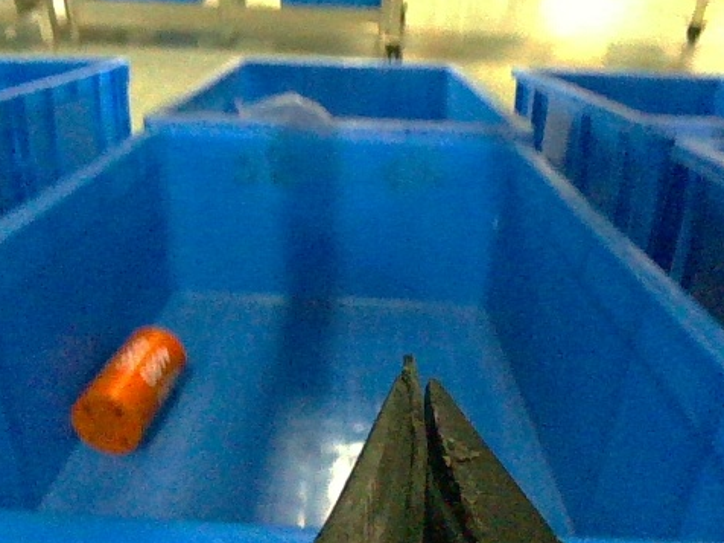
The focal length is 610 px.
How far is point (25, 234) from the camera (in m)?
0.313
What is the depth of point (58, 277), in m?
0.354
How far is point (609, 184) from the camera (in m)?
0.618
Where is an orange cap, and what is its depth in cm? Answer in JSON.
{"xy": [130, 391], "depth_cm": 37.5}
